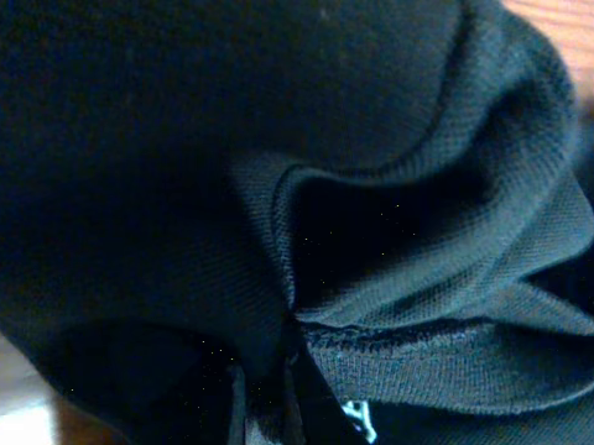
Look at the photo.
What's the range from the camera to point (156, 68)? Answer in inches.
Approximately 2.7 in.
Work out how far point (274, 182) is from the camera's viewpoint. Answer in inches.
Approximately 3.3 in.
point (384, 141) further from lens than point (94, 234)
Yes.
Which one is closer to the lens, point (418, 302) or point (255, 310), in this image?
Point (255, 310).
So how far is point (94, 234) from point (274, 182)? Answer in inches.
Approximately 1.4 in.
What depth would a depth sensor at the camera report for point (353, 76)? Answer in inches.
Approximately 3.3 in.
